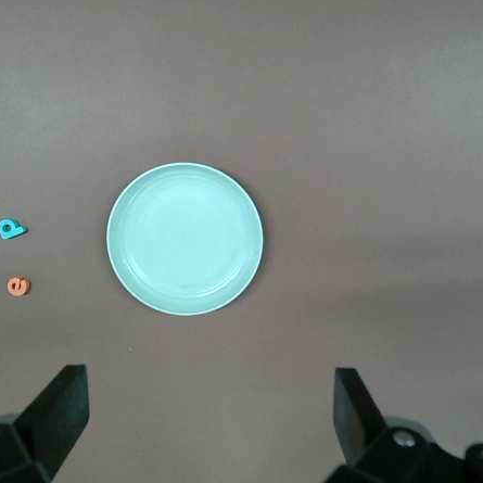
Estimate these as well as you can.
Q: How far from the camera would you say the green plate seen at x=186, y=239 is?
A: about 55.7 centimeters
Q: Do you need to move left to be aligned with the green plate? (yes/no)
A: yes
